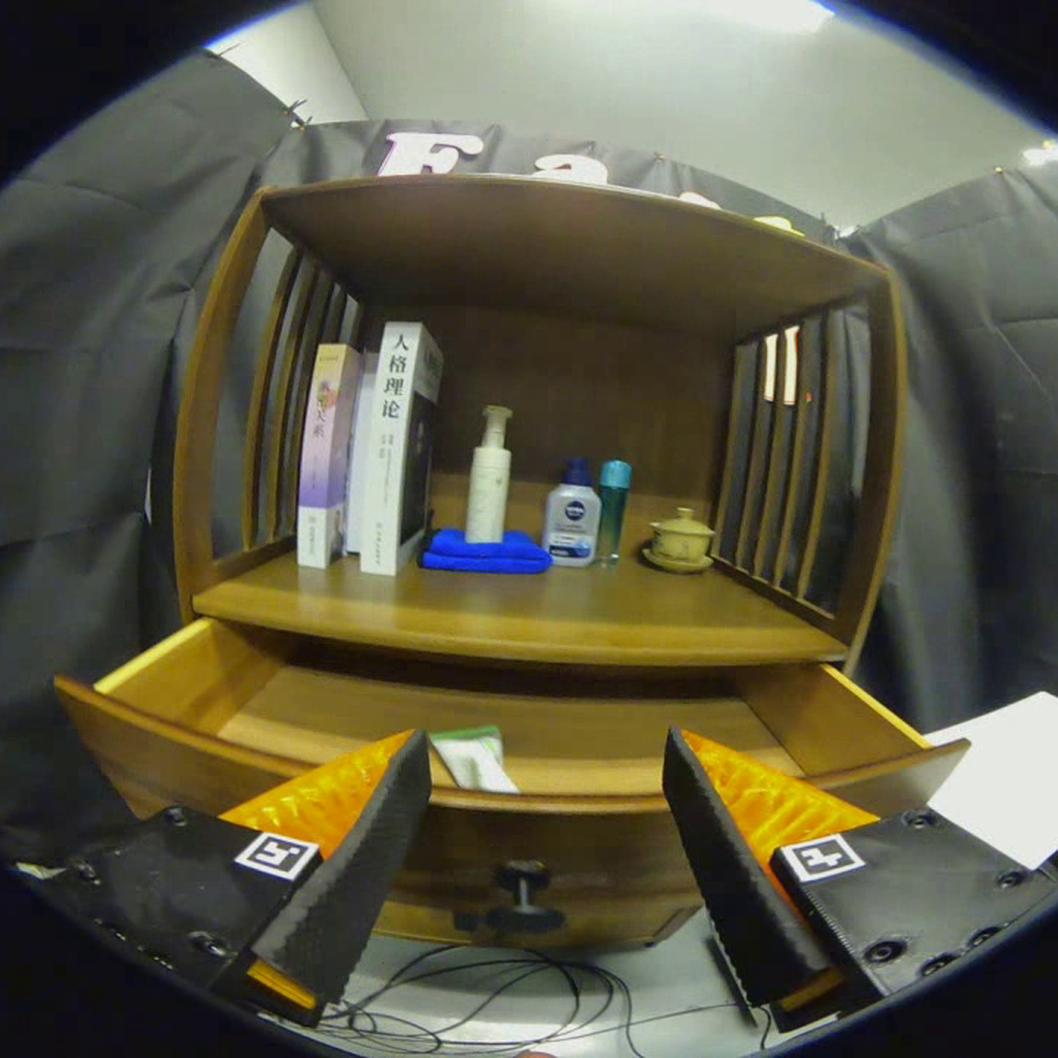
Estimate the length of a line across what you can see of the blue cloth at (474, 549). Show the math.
Actual size ≈ 12.5 cm
Edges: (427, 548), (549, 553)
Size in pixels = √((549 - 427)² + (553 - 548)²) = 122 px
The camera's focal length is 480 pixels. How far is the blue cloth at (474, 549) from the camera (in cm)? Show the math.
Depth = focal length × actual size / size in pixels = 480 × 12.5 / 122 = 49.2 cm
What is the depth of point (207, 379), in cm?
25.9
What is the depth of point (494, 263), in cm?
42.4
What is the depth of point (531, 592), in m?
0.43
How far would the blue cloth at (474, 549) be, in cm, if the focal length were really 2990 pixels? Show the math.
Depth = focal length × actual size / size in pixels = 2990 × 12.5 / 122 = 306.4 cm
